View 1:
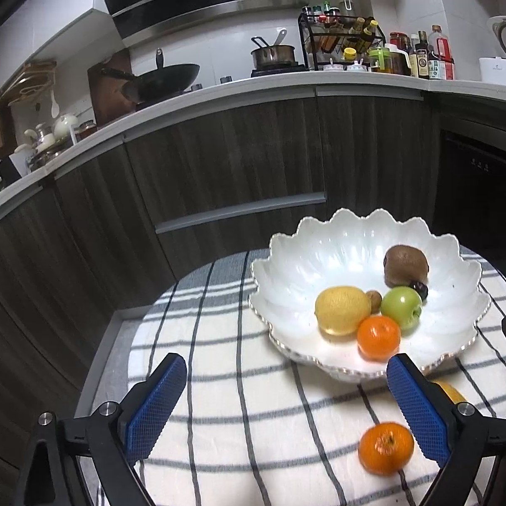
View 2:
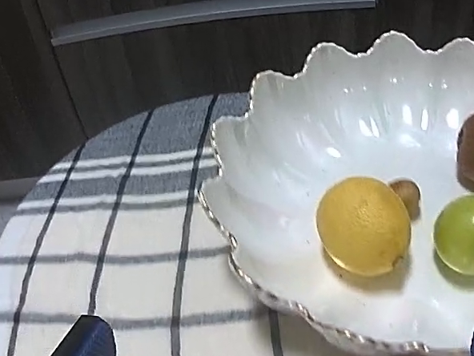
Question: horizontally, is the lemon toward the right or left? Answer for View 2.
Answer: right

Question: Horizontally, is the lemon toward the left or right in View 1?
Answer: right

